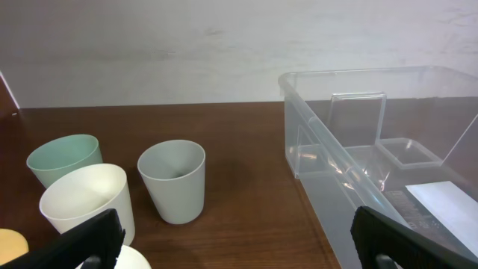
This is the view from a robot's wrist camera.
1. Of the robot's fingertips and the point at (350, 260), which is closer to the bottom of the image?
the point at (350, 260)
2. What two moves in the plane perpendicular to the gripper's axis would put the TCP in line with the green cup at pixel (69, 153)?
left by 234 mm, then down by 96 mm
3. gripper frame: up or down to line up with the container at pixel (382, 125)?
down
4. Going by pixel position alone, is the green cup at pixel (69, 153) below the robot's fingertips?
no
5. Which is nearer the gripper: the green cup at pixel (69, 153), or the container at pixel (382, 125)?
green cup
